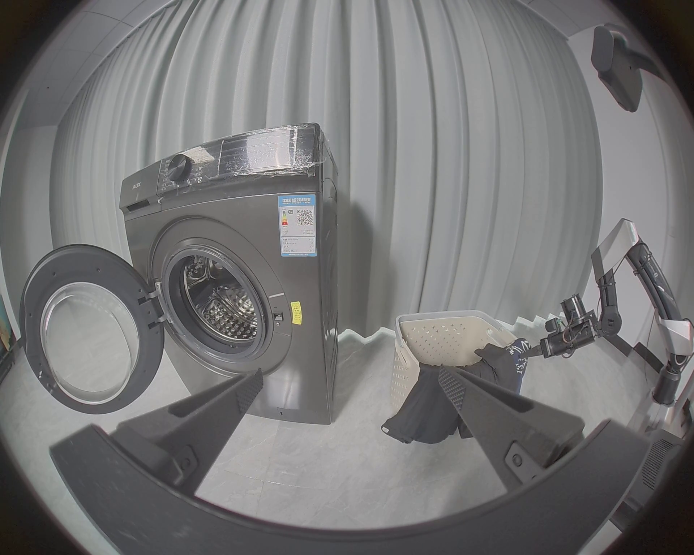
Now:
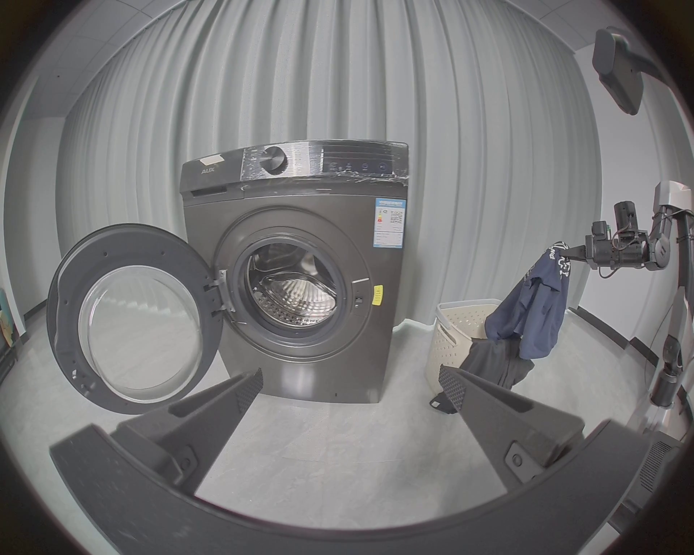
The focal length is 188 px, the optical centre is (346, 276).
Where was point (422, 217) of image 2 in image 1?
[394, 216]
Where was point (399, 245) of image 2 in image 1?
[312, 252]
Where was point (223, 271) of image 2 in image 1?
[158, 283]
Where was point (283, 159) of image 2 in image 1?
[185, 167]
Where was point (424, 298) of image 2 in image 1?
[399, 306]
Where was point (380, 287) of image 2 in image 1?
[297, 304]
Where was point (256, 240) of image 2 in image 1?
[176, 252]
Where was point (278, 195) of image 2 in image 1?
[187, 205]
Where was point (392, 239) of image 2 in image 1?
[302, 245]
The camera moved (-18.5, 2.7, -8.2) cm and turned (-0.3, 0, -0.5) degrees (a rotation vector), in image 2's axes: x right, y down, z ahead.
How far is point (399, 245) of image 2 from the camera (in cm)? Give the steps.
Same point in image 1: (312, 252)
Lens distortion: small
Corrected for the turn = (312, 252) rotated by (0.3, 0, 0.5) degrees = (312, 251)
Disparity in x = 312 - 399 = -87 px
Pixels from centre = 312 - 346 = -34 px
Depth = (focal length × move right - pixels from centre × move ahead) / disparity = (188 × (-18.5) - (-34) × (-8.2)) / (-87) = (-3478 - 278.8) / (-87) = -3756.8 / (-87) = 43.2 cm
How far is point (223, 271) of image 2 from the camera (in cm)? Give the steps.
Same point in image 1: (158, 283)
Lens distortion: too large to triangulate
Depth by eye ≈ 47.6 cm
